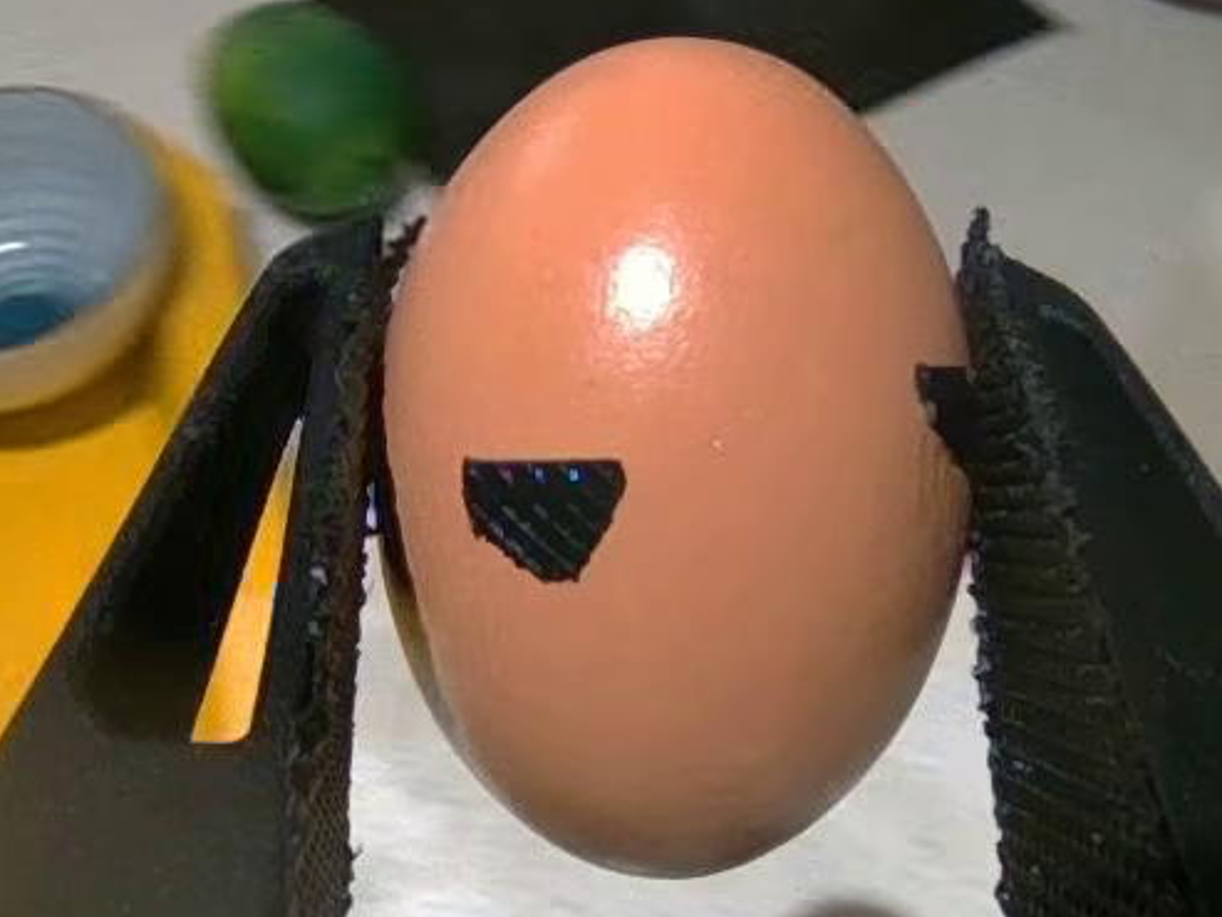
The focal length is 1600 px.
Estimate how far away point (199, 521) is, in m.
0.094
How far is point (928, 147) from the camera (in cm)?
57.6
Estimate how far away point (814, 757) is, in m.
0.104
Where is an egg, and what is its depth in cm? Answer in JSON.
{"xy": [670, 529], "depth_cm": 9.5}
